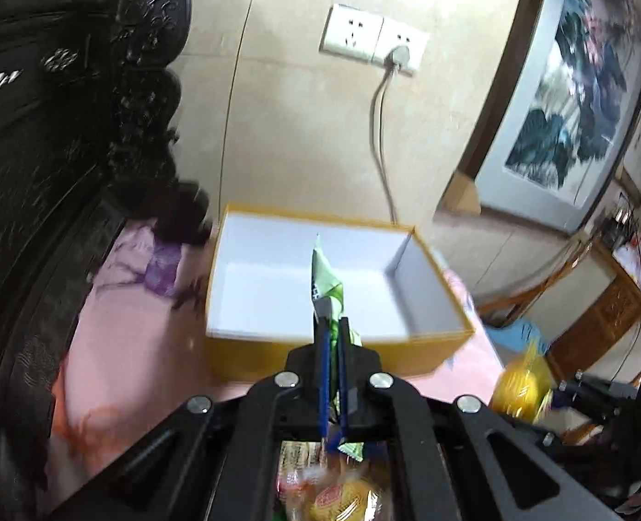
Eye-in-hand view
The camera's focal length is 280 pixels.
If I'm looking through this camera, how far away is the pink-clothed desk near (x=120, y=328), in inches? The depth is 12.7 in.
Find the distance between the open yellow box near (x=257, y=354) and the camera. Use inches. Approximately 10.5 in.
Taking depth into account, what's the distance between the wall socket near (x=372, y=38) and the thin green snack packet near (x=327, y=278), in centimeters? My estimate is 43.2 cm.
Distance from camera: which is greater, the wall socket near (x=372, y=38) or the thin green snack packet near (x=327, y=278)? The wall socket is deeper.
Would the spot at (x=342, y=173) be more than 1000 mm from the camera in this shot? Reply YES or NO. NO
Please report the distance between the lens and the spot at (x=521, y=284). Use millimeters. It's roughly 920 mm from the lens.
